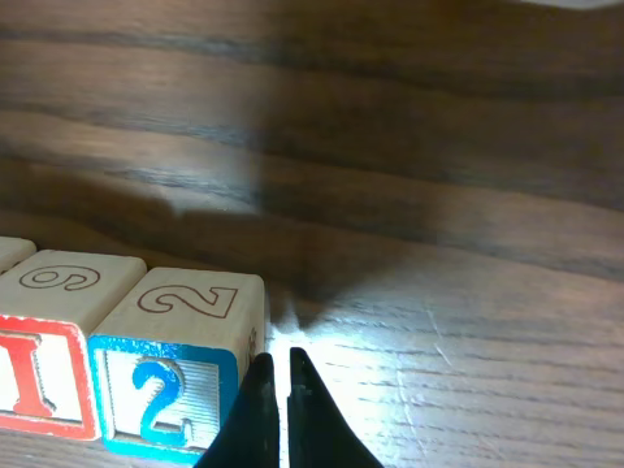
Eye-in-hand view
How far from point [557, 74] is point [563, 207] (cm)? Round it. 3 cm.
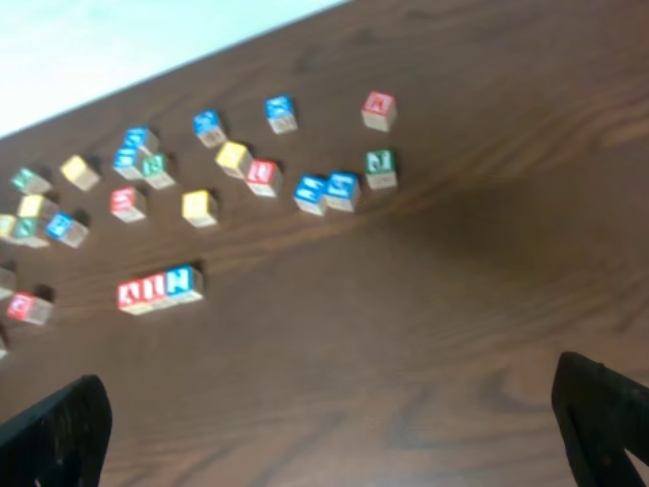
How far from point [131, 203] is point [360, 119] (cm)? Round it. 30 cm.
